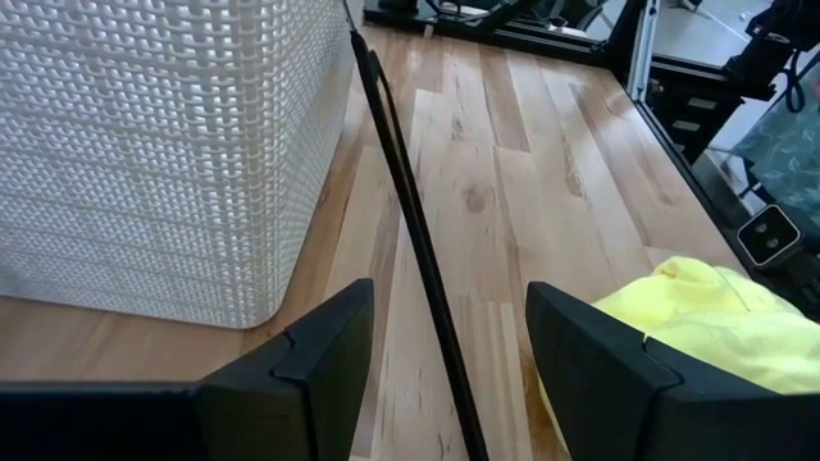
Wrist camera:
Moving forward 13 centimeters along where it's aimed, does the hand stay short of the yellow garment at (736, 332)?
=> nope
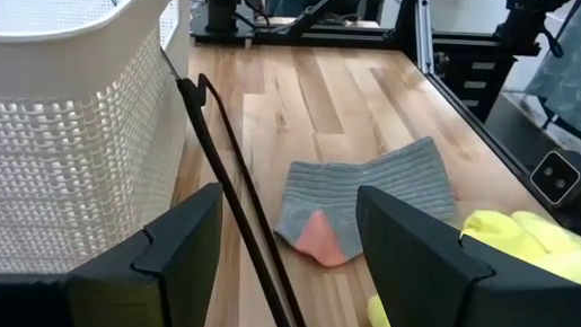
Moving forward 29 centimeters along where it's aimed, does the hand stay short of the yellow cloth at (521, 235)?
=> nope
